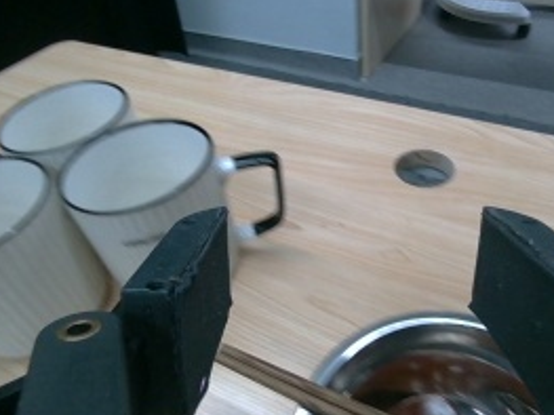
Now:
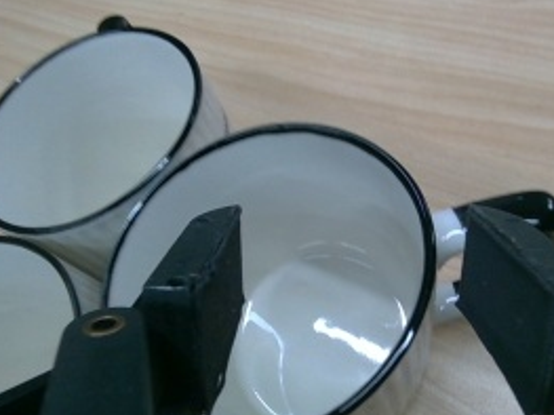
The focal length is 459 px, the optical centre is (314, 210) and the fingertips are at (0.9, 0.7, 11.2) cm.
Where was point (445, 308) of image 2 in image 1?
[246, 236]
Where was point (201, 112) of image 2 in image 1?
[125, 114]
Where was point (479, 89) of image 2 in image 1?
[301, 146]
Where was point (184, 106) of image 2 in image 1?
[114, 109]
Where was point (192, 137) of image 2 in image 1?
[119, 123]
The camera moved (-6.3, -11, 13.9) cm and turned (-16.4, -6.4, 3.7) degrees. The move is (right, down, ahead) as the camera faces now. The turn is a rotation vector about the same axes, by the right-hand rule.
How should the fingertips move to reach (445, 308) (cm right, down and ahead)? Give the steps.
In image 1: (246, 236)
Lens distortion: small
With the camera's turn undone = (246, 236) rotated by (16.4, 6.4, -3.7) degrees = (295, 106)
Disparity in y = 106 − 308 = -202 px
Pixels from centre = 106 − 210 = -104 px
Depth = (focal length × move down − pixels from centre × move ahead) ÷ disparity = (459 × (-11) − (-104) × 13.9) ÷ (-202) = (-5049 − (-1445.6)) ÷ (-202) = -3603.4 ÷ (-202) = 17.8 cm
Right of the camera = (x − centre x) × depth ÷ focal length = (445 − 314) × 17.8 ÷ 459 = 5.1 cm
Down from the camera = (y − centre y) × depth ÷ focal length = (308 − 210) × 17.8 ÷ 459 = 3.8 cm
Offset = (right, down, depth) − fingertips = (5.1, 3.8, 17.8) − (0.9, 0.7, 11.2) = (4.2, 3.1, 6.6) cm
Between the fingers? no
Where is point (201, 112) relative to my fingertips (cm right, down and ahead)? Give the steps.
In image 1: (125, 114)
Lens distortion: small
With the camera's turn undone = (125, 114) rotated by (16.4, 6.4, -3.7) degrees = (156, -16)
Disparity in y = -16 − 112 = -128 px
Pixels from centre = -16 − 210 = -226 px
Depth = (focal length × move down − pixels from centre × move ahead) ÷ disparity = (459 × (-11) − (-226) × 13.9) ÷ (-128) = (-5049 − (-3141.4)) ÷ (-128) = -1907.6 ÷ (-128) = 14.9 cm
Right of the camera = (x − centre x) × depth ÷ focal length = (201 − 314) × 14.9 ÷ 459 = -3.7 cm
Down from the camera = (y − centre y) × depth ÷ focal length = (112 − 210) × 14.9 ÷ 459 = -3.2 cm
Offset = (right, down, depth) − fingertips = (-3.7, -3.2, 14.9) − (0.9, 0.7, 11.2) = (-4.6, -3.9, 3.7) cm
Between the fingers? no
